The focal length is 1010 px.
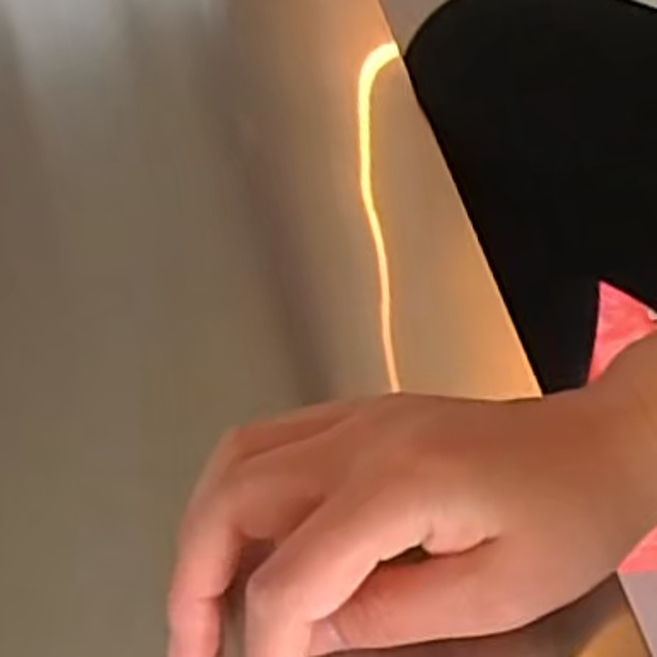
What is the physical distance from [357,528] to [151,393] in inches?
14.73

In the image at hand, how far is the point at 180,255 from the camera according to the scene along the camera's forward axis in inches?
22.79

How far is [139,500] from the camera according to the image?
0.63m

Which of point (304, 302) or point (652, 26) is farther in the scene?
point (304, 302)

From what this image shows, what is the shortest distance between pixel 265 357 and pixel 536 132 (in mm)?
235

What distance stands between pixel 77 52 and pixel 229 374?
210 mm

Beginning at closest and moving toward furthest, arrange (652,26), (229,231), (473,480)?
(473,480) → (652,26) → (229,231)

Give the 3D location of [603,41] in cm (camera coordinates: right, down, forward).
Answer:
(11.8, -12.3, 41.7)

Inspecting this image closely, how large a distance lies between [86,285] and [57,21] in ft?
0.51

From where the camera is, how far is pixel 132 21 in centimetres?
50.1

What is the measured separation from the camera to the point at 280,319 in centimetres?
60.1

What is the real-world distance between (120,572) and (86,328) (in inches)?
5.86

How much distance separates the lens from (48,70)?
51.1 cm

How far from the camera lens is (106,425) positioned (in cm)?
61.8

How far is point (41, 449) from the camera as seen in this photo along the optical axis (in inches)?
24.19

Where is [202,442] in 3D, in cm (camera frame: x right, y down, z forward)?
(-7.5, 6.8, 62.3)

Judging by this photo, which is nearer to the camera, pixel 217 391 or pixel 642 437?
pixel 642 437

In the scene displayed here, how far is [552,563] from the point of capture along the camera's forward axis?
0.26 meters

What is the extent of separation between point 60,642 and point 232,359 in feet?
0.62

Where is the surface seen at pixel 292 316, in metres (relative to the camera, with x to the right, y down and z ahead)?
(-0.021, -0.008, 0.600)

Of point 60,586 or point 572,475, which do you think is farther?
point 60,586

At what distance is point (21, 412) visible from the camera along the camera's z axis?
608 millimetres

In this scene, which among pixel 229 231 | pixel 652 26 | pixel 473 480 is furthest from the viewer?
pixel 229 231
